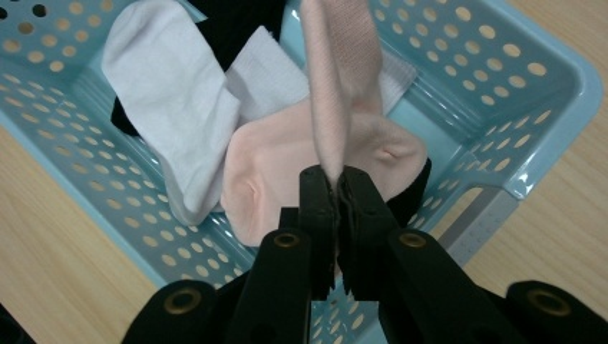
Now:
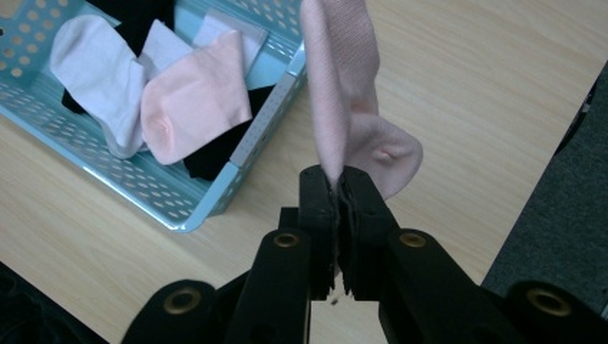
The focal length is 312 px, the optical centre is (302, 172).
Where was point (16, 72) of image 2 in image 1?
[56, 66]
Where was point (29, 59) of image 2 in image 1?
[75, 50]
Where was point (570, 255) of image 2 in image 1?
out of view
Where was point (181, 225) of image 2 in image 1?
out of view
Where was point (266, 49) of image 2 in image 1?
[409, 96]
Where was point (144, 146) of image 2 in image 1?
[218, 207]
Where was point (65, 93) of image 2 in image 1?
[116, 105]
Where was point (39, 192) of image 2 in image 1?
[65, 230]
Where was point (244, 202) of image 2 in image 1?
hidden
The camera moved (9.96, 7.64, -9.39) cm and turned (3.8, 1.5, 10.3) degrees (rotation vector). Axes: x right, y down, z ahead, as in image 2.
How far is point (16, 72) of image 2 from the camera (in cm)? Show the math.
Match in image 1: (56, 66)
Lens distortion: small
With the camera's turn undone = (56, 66) rotated by (-3.8, -1.5, -10.3) degrees = (33, 133)
Shift in y = 133 − 72 = 61 px
Pixels from centre = 133 − 172 = -39 px
Depth = (focal length × move down − pixels from centre × move ahead) / shift = (312 × 7.64 − (-39) × (-9.39)) / 61 = (2383.68 − 366.21) / 61 = 2017.47 / 61 = 33.1 cm
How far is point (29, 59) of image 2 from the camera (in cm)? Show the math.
Match in image 1: (75, 50)
Lens distortion: small
With the camera's turn undone = (75, 50) rotated by (-3.8, -1.5, -10.3) degrees = (50, 114)
Shift in y = 114 − 59 = 55 px
Pixels from centre = 114 − 172 = -58 px
Depth = (focal length × move down − pixels from centre × move ahead) / shift = (312 × 7.64 − (-58) × (-9.39)) / 55 = (2383.68 − 544.62) / 55 = 1839.06 / 55 = 33.4 cm
